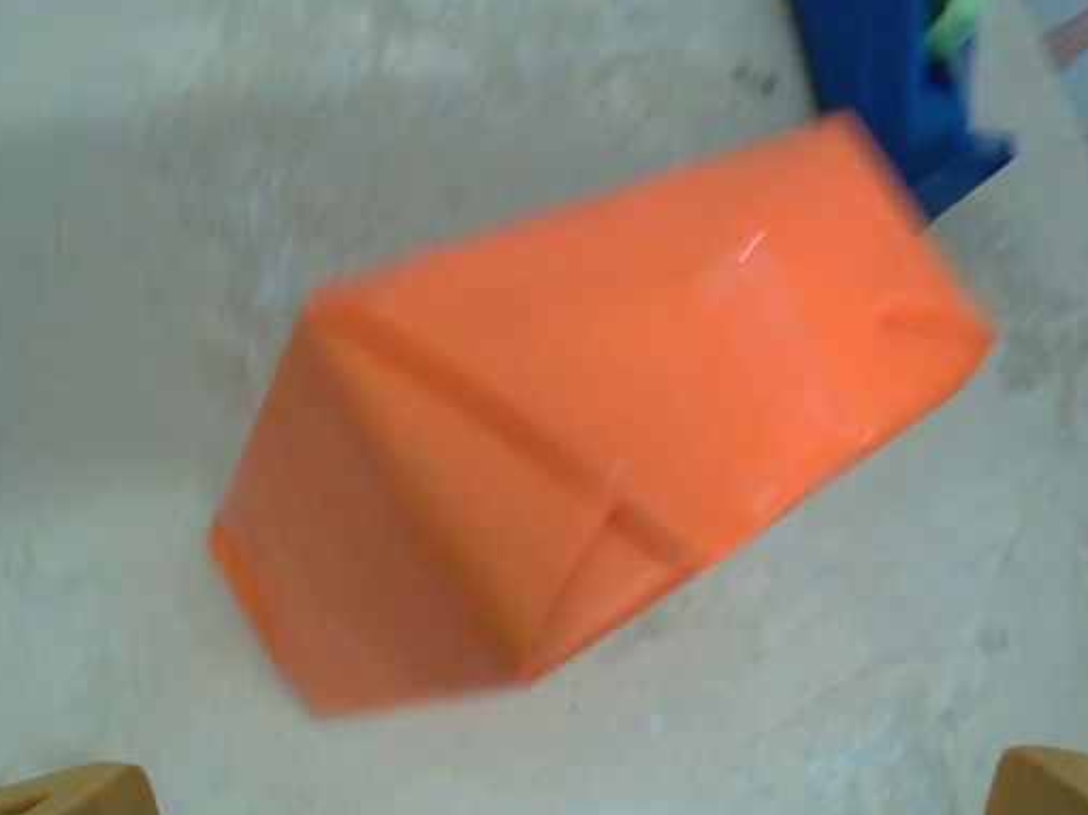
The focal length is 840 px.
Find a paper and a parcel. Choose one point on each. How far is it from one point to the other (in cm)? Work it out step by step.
Paper: pixel (589, 429), depth ≈ 13.6 cm
Parcel: pixel (619, 355), depth ≈ 14.3 cm
Gap in the image plane ≈ 1.4 cm
Depth gap = 14.3 − 13.6 = 0.7 cm
Straight-line distance = √(gap in the image plane² + depth gap²) = √(1.4² + 0.7²) = 1.6 cm
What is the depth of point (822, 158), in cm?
18.5
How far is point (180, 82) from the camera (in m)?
0.278
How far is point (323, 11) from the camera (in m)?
0.311
